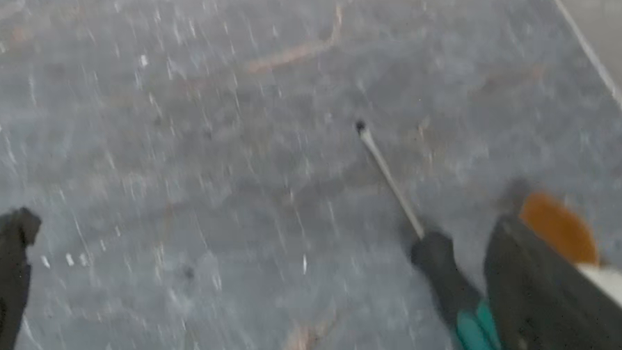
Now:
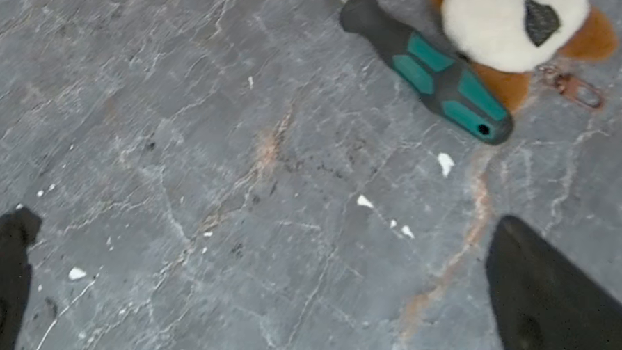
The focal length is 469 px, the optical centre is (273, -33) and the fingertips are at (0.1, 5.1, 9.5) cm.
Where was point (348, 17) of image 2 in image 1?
[423, 250]
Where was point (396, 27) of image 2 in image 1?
[466, 287]
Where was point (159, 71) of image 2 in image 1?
[224, 205]
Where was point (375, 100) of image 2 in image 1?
out of view
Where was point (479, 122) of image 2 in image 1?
out of view
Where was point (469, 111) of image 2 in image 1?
out of view
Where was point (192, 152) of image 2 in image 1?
[224, 303]
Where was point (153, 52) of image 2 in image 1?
[226, 185]
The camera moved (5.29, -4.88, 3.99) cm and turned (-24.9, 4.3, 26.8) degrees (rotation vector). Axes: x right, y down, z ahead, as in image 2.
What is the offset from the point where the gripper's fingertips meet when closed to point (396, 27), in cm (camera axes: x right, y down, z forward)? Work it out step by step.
Same point in image 1: (466, 287)
Lens distortion: small, but non-square pixels can throw off triangulation
Depth by eye ≈ 26.1 cm
Right of the camera ≈ 6.9 cm
Down from the camera ≈ 3.1 cm
Offset = (right, down, depth) − fingertips = (6.9, 3.1, 26.1) − (0.1, 5.1, 9.5) = (6.8, -2.0, 16.6) cm
Between the fingers? no
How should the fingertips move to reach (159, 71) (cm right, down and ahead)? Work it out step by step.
Same point in image 1: (224, 205)
Lens distortion: small, but non-square pixels can throw off triangulation
Depth by eye ≈ 29.3 cm
Right of the camera ≈ -7.1 cm
Down from the camera ≈ 6.0 cm
Offset = (right, down, depth) − fingertips = (-7.1, 6.0, 29.3) − (0.1, 5.1, 9.5) = (-7.2, 0.9, 19.8) cm
Between the fingers? no
